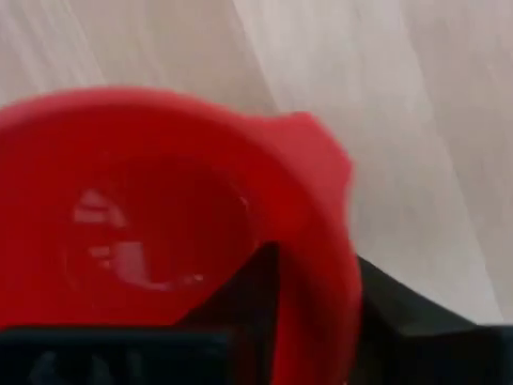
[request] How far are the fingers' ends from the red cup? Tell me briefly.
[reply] The red cup sits 68 mm from the gripper's fingertips.
